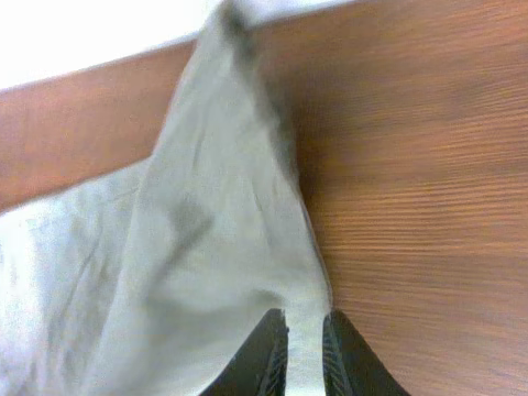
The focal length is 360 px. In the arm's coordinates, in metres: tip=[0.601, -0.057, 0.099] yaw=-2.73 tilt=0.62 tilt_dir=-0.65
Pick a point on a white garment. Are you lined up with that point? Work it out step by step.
White garment: at (122, 279)
Where the gripper would land, going straight down: (368, 280)
Offset right in the image ≈ -0.172 m
Offset up in the image ≈ -0.007 m
Image right, in the arm's axes = (cos(yaw), sin(yaw)) = (cos(-2.73), sin(-2.73)) = (-0.916, -0.400)
Image up, in the arm's axes = (-sin(yaw), cos(yaw)) = (0.400, -0.916)
Move = offset right * image right + offset up * image up = -0.172 * (-0.916, -0.400) + (-0.007) * (0.400, -0.916) = (0.155, 0.075) m
Goal = tip + move = (0.601, -0.057) + (0.155, 0.075) = (0.756, 0.018) m
Distance to move = sqrt(0.155^2 + 0.075^2) = 0.172 m
Lined up (within 0.02 m)? 0.172 >= 0.02, so no
